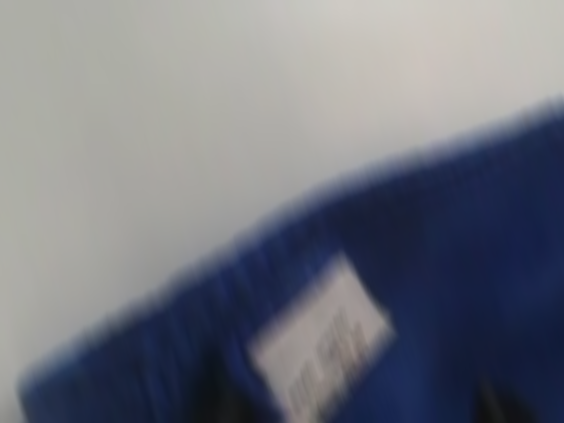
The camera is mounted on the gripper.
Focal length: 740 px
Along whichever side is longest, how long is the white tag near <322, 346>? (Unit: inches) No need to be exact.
Approximately 1 in

